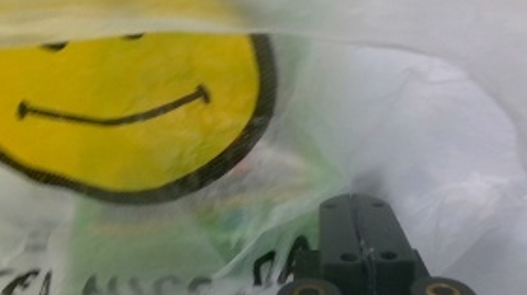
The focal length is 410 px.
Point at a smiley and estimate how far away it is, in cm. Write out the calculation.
Position in the image: (128, 142)
Opposite edges: (94, 41), (111, 200)
Size in pixels = sqrt((111 - 94)^2 + (200 - 41)^2) = 160 px
Physical size: about 6.6 cm
Distance = focal length * physical size / size in pixels = 410 * 6.6 / 160 = 16.9 cm
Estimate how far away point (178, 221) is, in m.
0.174
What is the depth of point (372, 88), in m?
0.176
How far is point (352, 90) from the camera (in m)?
0.175
